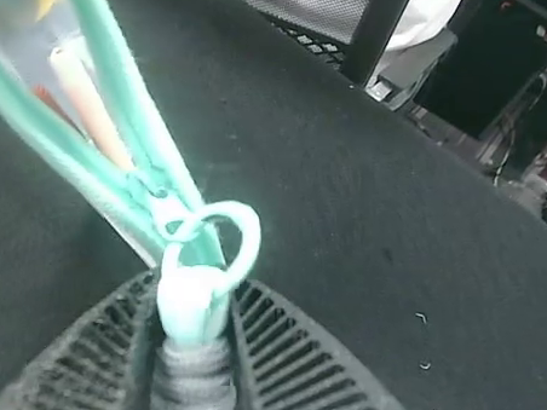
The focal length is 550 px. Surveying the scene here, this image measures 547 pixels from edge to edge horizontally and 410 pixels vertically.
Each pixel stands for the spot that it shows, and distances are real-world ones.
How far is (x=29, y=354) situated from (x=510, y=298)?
32.9 centimetres

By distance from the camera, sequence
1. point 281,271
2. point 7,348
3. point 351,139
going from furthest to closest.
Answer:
point 351,139, point 281,271, point 7,348

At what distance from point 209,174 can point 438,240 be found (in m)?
0.182

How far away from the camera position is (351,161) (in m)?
0.455

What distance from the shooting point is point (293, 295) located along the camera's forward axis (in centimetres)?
35.5

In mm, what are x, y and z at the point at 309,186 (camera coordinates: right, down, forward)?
(27, -14, 422)

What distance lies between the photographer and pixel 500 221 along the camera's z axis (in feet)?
1.528

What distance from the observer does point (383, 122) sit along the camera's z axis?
501mm

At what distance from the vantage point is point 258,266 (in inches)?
14.17

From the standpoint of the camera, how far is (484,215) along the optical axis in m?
0.464

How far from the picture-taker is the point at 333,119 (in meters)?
0.482

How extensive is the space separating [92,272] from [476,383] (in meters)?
0.250

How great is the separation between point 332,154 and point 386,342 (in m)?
0.163

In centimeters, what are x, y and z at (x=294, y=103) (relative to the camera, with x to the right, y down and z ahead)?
(1.8, -8.8, 47.9)

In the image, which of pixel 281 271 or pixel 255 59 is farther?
pixel 255 59

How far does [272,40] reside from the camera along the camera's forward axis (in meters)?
0.529

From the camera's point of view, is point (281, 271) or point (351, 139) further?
point (351, 139)
